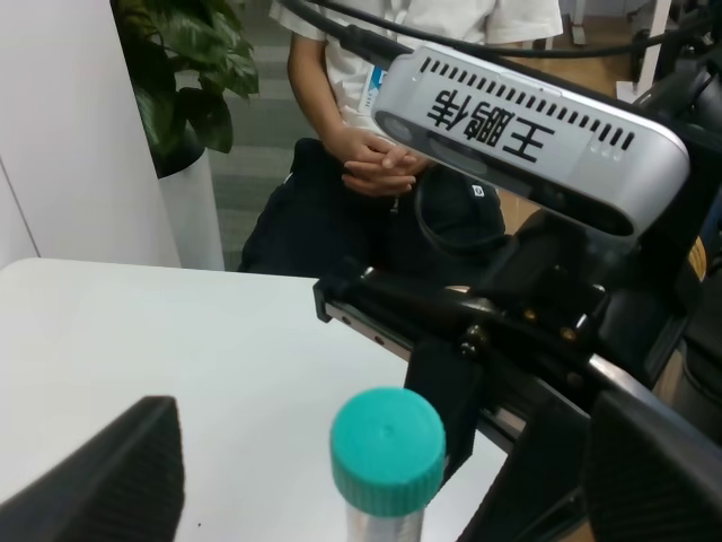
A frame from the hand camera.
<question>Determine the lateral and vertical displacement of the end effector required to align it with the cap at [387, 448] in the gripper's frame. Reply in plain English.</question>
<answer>Shift it 0.0 cm right and 0.1 cm down.</answer>
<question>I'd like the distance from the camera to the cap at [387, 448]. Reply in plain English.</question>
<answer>I'd estimate 12.4 cm.</answer>
